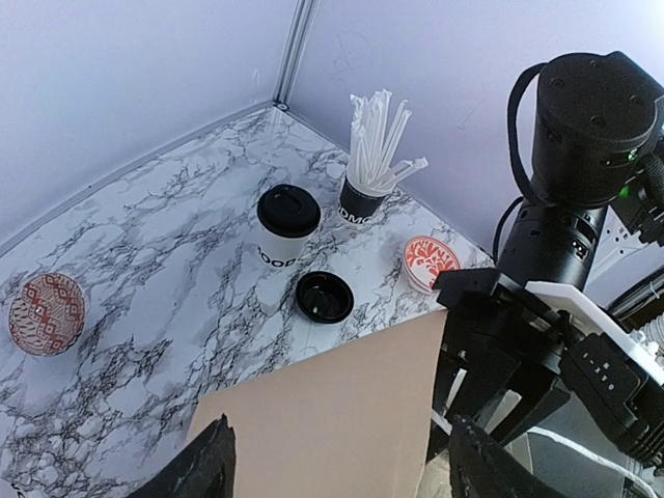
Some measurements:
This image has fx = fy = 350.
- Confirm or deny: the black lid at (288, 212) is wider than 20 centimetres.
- No.
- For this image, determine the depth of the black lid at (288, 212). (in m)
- 0.462 metres.
